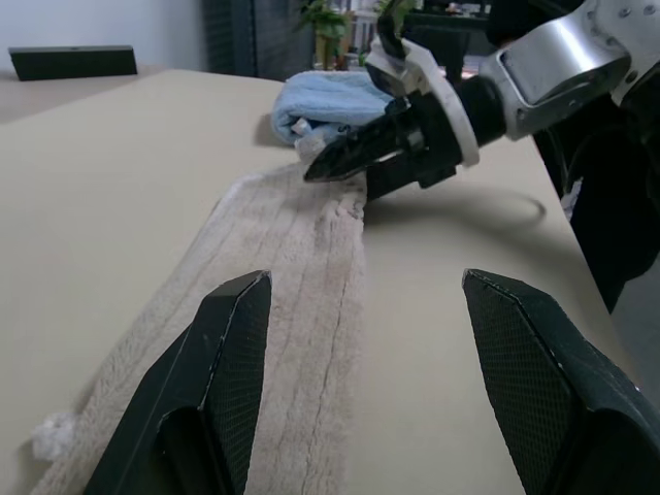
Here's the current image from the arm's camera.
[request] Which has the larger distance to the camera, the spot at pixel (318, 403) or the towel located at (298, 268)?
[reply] The towel located at (298, 268) sits farther back.
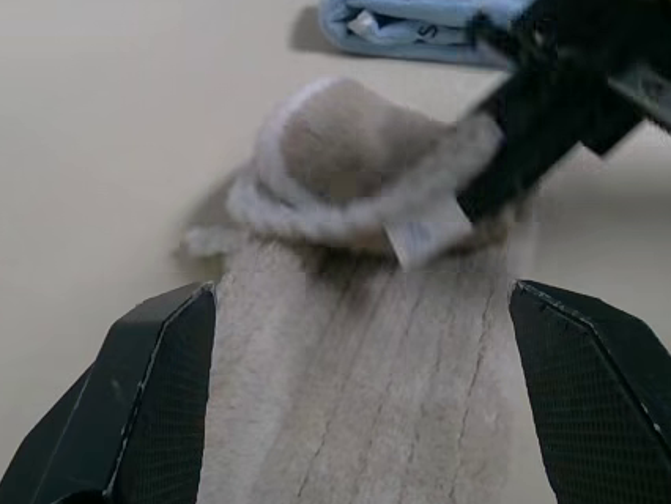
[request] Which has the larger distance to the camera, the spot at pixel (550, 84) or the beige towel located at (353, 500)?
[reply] The spot at pixel (550, 84) sits farther back.
